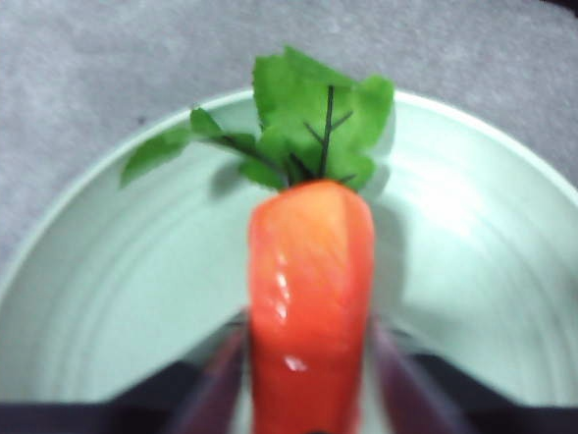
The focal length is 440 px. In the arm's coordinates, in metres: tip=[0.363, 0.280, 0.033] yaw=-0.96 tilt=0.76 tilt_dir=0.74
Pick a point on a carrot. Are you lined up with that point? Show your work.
Carrot: pixel (308, 285)
Going straight down, the gripper lands at: (310, 319)
Gap right in the image ≈ 0.002 m
Gap up in the image ≈ 0.005 m
Image right, in the arm's axes = (cos(yaw), sin(yaw)) = (cos(-0.96), sin(-0.96)) = (0.574, -0.819)
Image up, in the arm's axes = (-sin(yaw), cos(yaw)) = (0.819, 0.574)
Move = gap right * image right + gap up * image up = 0.002 * (0.574, -0.819) + 0.005 * (0.819, 0.574) = (0.005, 0.001) m
New position = tip + move = (0.363, 0.280) + (0.005, 0.001) = (0.368, 0.281) m
Length of the move = sqrt(0.005^2 + 0.001^2) = 0.005 m
Lined up (within 0.02 m)? 0.005 < 0.02, so yes
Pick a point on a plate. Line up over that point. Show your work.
Plate: pixel (480, 246)
Going straight down, the gripper lands at: (310, 319)
Gap right in the image ≈ 0.056 m
Gap up in the image ≈ 0.026 m
Image right, in the arm's axes = (cos(yaw), sin(yaw)) = (cos(-0.96), sin(-0.96)) = (0.574, -0.819)
Image up, in the arm's axes = (-sin(yaw), cos(yaw)) = (0.819, 0.574)
Move = gap right * image right + gap up * image up = 0.056 * (0.574, -0.819) + 0.026 * (0.819, 0.574) = (0.053, -0.031) m
New position = tip + move = (0.363, 0.280) + (0.053, -0.031) = (0.416, 0.249) m
Length of the move = sqrt(0.053^2 + (-0.031)^2) = 0.061 m
Lined up before the move (within 0.02 m)? 0.061 >= 0.02, so no
